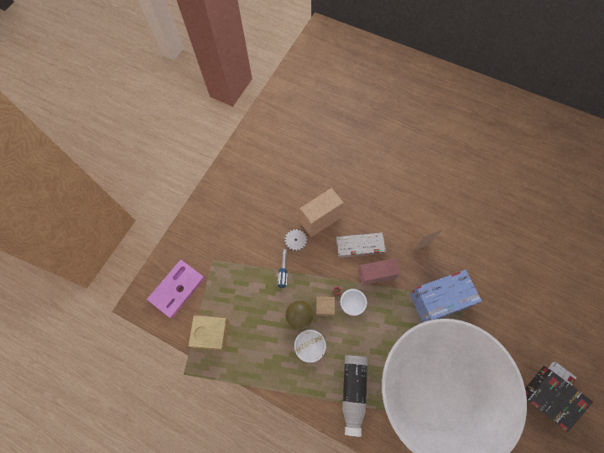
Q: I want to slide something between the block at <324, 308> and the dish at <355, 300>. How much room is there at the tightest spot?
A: 1.2 centimetres.
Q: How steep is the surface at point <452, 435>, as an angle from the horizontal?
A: 57 degrees.
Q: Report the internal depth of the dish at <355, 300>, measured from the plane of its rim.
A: 1.3 centimetres.
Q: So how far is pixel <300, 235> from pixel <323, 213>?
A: 9.1 centimetres.
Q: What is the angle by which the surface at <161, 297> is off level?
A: 0 degrees.
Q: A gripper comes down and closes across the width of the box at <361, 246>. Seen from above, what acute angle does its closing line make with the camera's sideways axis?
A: 87 degrees.
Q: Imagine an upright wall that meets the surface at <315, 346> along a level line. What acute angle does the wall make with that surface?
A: 90 degrees.
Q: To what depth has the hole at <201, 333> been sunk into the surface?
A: 0.7 centimetres.
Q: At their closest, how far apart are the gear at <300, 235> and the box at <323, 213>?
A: 0.7 centimetres.
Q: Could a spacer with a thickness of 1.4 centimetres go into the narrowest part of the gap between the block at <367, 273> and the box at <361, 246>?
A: Yes.
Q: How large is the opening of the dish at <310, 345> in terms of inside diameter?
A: 5.9 centimetres.
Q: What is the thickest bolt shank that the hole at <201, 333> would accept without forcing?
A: 2.8 centimetres.
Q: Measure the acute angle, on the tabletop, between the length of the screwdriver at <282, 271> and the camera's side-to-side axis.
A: 86 degrees.
